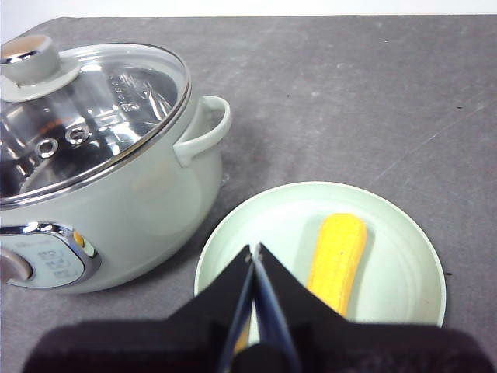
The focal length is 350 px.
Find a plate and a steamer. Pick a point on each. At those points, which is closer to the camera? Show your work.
Plate: at (404, 272), depth ≈ 29.3 cm
Steamer: at (140, 202), depth ≈ 26.6 cm
Depths: 26.6 < 29.3
Closer to the camera: steamer
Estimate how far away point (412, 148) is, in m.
0.399
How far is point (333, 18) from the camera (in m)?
0.671
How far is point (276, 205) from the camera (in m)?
0.352
